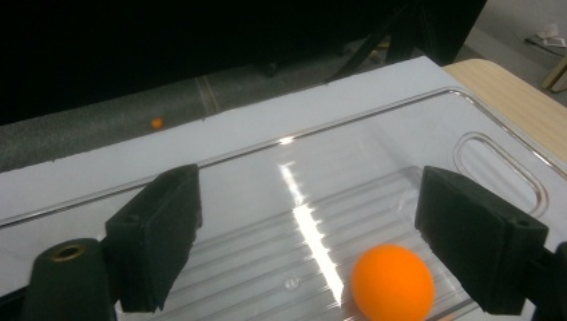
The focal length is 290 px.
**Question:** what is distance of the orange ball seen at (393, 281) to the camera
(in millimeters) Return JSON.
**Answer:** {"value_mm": 136}

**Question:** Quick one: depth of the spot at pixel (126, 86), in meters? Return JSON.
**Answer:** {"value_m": 1.062}

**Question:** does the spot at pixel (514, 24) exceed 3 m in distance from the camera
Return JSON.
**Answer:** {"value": false}

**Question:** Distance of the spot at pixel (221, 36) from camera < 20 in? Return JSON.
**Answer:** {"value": false}

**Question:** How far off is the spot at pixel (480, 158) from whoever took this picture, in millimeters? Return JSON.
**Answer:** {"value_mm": 228}

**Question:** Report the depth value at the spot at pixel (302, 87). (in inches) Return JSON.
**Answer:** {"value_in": 51.3}

